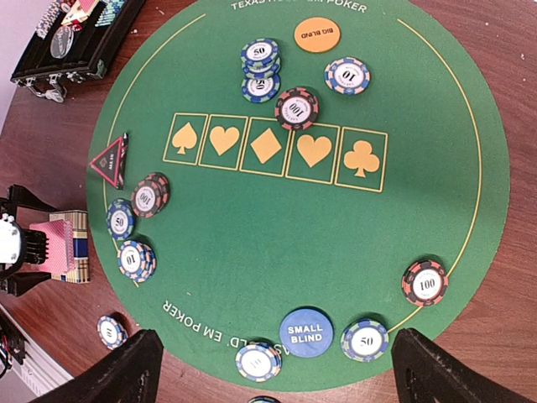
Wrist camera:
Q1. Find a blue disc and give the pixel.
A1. 305,332

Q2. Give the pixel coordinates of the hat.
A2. No hat in this image.

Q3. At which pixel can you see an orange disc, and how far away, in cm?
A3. 317,34, 27 centimeters

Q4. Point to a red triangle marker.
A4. 109,159

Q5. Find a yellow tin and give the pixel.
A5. Not visible.

